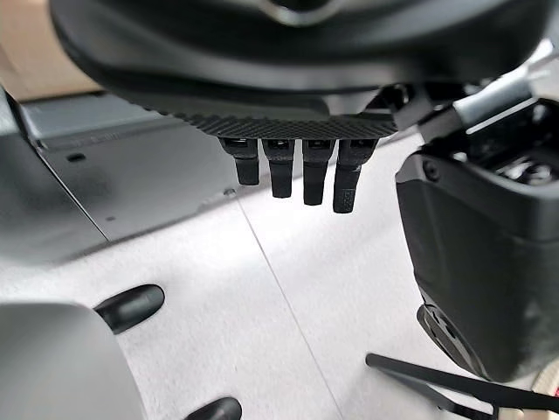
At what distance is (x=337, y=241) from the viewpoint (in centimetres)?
69.8

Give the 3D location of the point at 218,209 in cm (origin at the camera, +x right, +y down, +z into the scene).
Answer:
(-16.5, -2.3, 58.6)

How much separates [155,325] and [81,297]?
0.131 m

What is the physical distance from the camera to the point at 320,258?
66.5 centimetres

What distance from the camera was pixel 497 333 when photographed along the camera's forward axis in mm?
65

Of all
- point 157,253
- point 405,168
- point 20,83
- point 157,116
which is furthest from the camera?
point 157,253

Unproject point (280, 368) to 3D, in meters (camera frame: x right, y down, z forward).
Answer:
(-0.027, 0.316, 0.563)

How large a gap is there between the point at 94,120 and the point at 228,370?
506 millimetres

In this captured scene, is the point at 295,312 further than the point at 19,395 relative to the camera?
Yes

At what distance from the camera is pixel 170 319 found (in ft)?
1.653

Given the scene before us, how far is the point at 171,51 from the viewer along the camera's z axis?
0.048 meters

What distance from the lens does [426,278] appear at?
8.1cm

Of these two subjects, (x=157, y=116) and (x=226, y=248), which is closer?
(x=157, y=116)

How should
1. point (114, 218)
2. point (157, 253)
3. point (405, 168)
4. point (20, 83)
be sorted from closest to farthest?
point (405, 168) < point (20, 83) < point (114, 218) < point (157, 253)

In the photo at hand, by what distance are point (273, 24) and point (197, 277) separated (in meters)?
0.552

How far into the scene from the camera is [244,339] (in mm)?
547

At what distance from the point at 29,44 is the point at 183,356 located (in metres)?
0.512

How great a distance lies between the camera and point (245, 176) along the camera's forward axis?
0.151 meters

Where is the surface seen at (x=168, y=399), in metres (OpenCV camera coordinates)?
(-0.224, 0.320, 0.472)

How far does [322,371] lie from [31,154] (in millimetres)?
622

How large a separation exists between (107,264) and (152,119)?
1.341ft

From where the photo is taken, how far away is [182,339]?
503 mm

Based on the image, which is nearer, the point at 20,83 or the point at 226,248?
the point at 20,83
